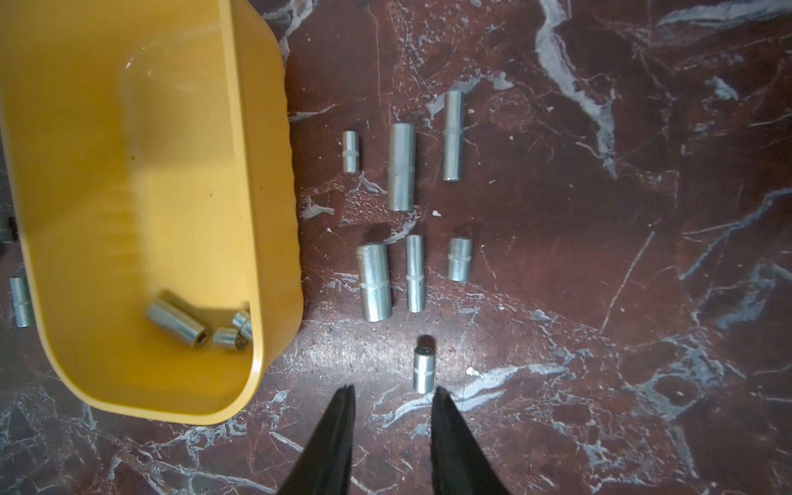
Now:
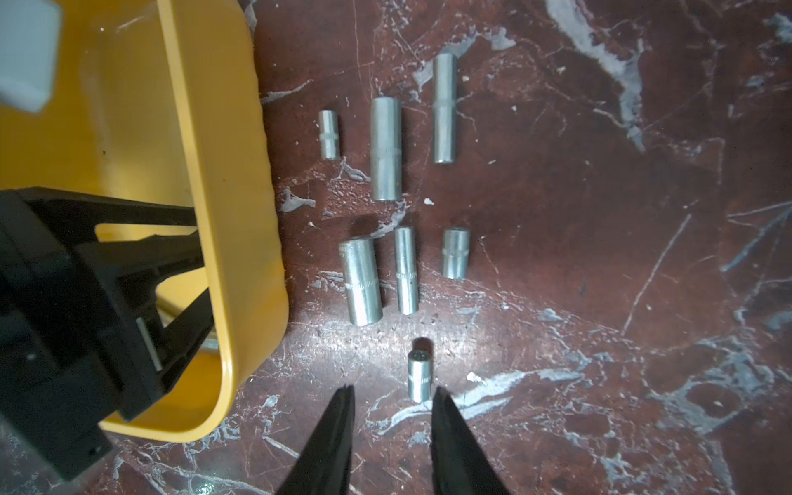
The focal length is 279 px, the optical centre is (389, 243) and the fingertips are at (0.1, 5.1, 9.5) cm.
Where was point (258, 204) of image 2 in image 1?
[283, 210]
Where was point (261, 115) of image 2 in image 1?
[288, 131]
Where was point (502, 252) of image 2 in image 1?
[499, 259]
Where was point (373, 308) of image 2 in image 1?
[384, 307]
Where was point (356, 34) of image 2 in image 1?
[378, 69]
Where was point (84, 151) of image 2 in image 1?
[114, 156]
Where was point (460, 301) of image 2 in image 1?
[461, 302]
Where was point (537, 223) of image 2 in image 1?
[529, 235]
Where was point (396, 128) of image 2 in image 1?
[411, 149]
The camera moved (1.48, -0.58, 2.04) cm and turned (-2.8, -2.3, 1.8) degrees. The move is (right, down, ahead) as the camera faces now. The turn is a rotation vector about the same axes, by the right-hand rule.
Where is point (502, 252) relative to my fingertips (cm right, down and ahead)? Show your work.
In image 1: (499, 259)
Lens distortion: small
Without the rotation = (499, 259) rotated by (2.8, 2.3, -1.8) degrees = (512, 242)
Disparity in x = 512 - 502 = 10 px
Pixels from centre = 512 - 389 = 123 px
Depth = (focal length * move right - pixels from centre * move ahead) / disparity = (279 * 1.48 - 123 * 2.04) / 10 = (412.92 - 250.92) / 10 = 162 / 10 = 16.2 cm
Right of the camera = (x - centre x) * depth / focal length = (502 - 389) * 16.2 / 279 = 6.6 cm
Down from the camera = (y - centre y) * depth / focal length = (252 - 243) * 16.2 / 279 = 0.5 cm
Offset = (right, down, depth) - fingertips = (6.6, 0.5, 16.2) - (0.1, 5.1, 9.5) = (6.5, -4.6, 6.7) cm
Between the fingers? no
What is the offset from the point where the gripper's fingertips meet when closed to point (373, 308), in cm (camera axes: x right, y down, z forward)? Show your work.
In image 1: (384, 307)
Lens distortion: small
Without the rotation = (384, 307) rotated by (2.8, 2.3, -1.8) degrees = (397, 293)
Disparity in x = 397 - 373 = 24 px
Pixels from centre = 397 - 389 = 8 px
Depth = (focal length * move right - pixels from centre * move ahead) / disparity = (279 * 1.48 - 8 * 2.04) / 24 = (412.92 - 16.32) / 24 = 396.6 / 24 = 16.5 cm
Right of the camera: about -1.0 cm
Down from the camera: about 3.6 cm
Offset = (right, down, depth) - fingertips = (-1.0, 3.6, 16.5) - (0.1, 5.1, 9.5) = (-1.1, -1.5, 7.0) cm
Between the fingers? no
